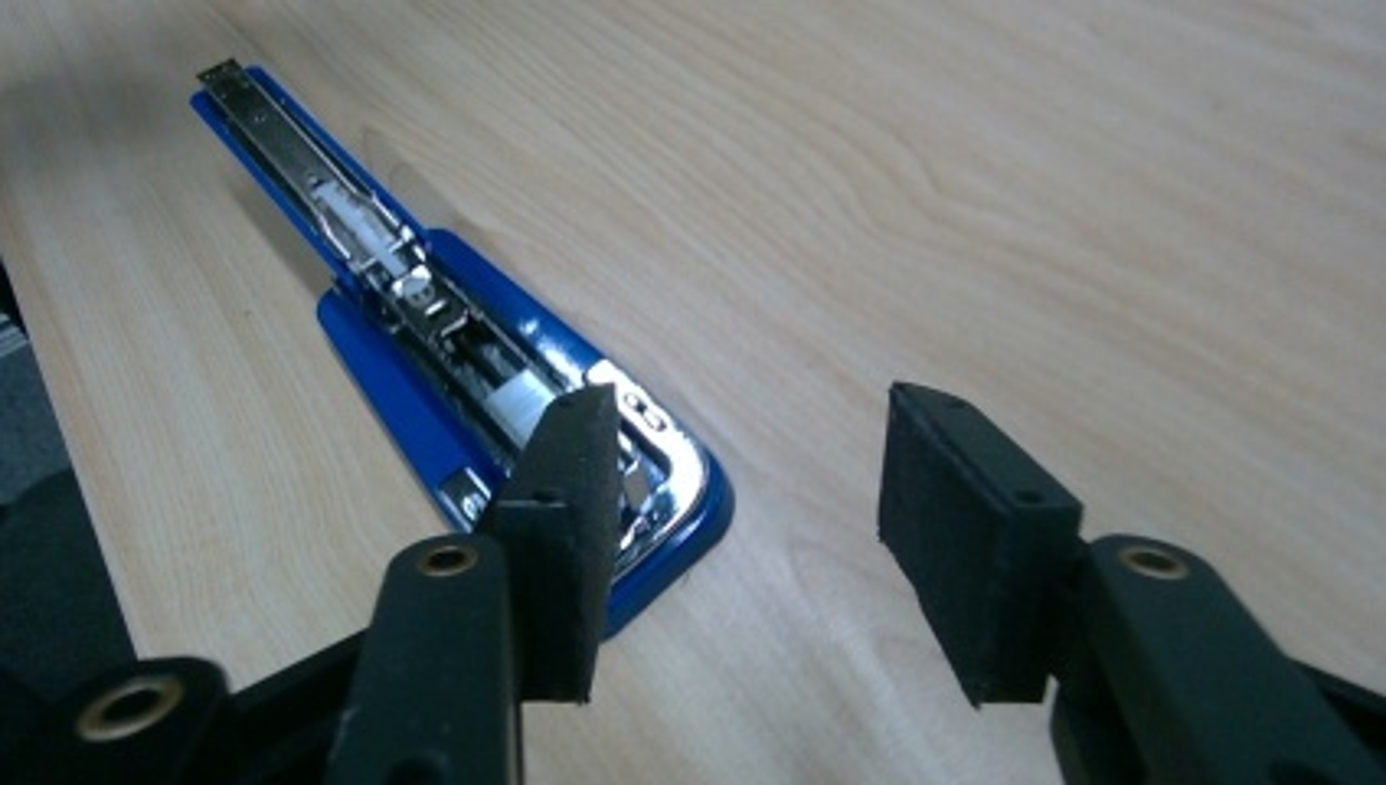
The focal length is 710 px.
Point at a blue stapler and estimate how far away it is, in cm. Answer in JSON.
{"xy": [459, 351], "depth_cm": 17.3}
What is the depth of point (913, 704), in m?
0.146
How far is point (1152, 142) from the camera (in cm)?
23.0
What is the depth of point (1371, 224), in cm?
20.3
